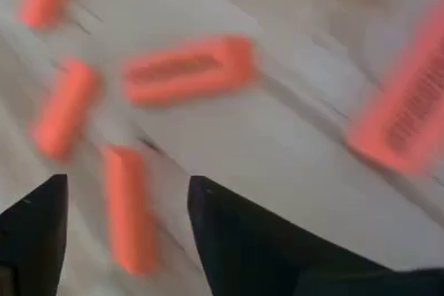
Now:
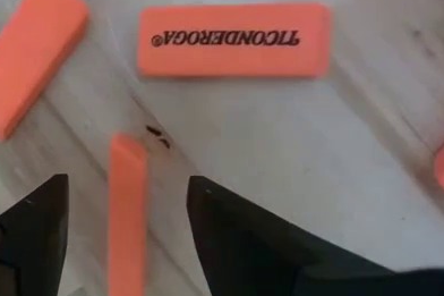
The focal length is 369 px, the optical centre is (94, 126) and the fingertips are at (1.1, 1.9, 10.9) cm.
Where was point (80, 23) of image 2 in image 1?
[94, 81]
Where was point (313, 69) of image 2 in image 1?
[234, 80]
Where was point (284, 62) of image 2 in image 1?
[216, 80]
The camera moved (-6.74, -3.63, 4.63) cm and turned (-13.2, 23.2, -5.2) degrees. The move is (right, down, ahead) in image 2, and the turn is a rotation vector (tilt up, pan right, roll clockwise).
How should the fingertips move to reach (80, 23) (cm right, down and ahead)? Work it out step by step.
Same point in image 1: (94, 81)
Lens distortion: small
With the camera's turn undone = (94, 81) rotated by (13.2, -23.2, 5.2) degrees = (-60, -26)
Shift in x = -60 - 80 = -140 px
Pixels from centre = -60 - 94 = -154 px
Depth = (focal length × move right - pixels from centre × move ahead) / shift = (369 × (-6.74) - (-154) × 4.63) / (-140) = (-2487.06 - (-713.02)) / (-140) = -1774.04 / (-140) = 12.7 cm
Right of the camera = (x - centre x) × depth / focal length = (80 - 94) × 12.7 / 369 = -0.5 cm
Down from the camera = (y - centre y) × depth / focal length = (23 - 126) × 12.7 / 369 = -3.5 cm
From the fingertips = (right, down, depth) - fingertips = (-0.5, -3.5, 12.7) - (1.1, 1.9, 10.9) = (-1.6, -5.4, 1.8) cm
Would closing now pinch that exact spot? no
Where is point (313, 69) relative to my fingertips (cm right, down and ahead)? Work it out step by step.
Same point in image 1: (234, 80)
Lens distortion: small
With the camera's turn undone = (234, 80) rotated by (13.2, -23.2, 5.2) degrees = (88, 1)
Shift in x = 88 - 313 = -225 px
Pixels from centre = 88 - 94 = -6 px
Depth = (focal length × move right - pixels from centre × move ahead) / shift = (369 × (-6.74) - (-6) × 4.63) / (-225) = (-2487.06 - (-27.78)) / (-225) = -2459.28 / (-225) = 10.9 cm
Right of the camera = (x - centre x) × depth / focal length = (313 - 94) × 10.9 / 369 = 6.5 cm
Down from the camera = (y - centre y) × depth / focal length = (69 - 126) × 10.9 / 369 = -1.7 cm
From the fingertips = (right, down, depth) - fingertips = (6.5, -1.7, 10.9) - (1.1, 1.9, 10.9) = (5.4, -3.6, 0.0) cm
Would closing now pinch that exact spot? no
